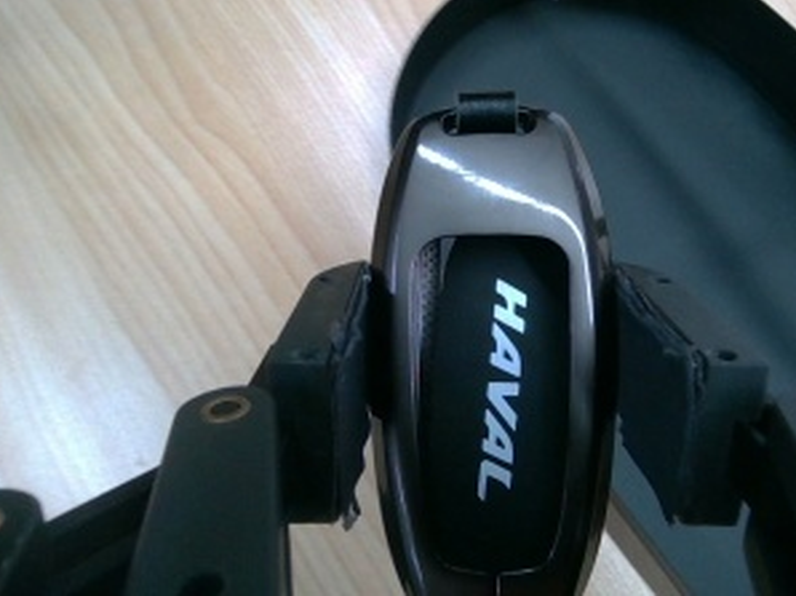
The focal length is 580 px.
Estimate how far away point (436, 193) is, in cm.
9.2
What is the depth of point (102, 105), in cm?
24.9
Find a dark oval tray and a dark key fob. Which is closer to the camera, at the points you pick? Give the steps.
Dark oval tray: pixel (725, 126), depth ≈ 23.1 cm
Dark key fob: pixel (492, 364), depth ≈ 8.9 cm
Comparison: 8.9 < 23.1
Answer: dark key fob
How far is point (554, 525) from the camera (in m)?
0.09
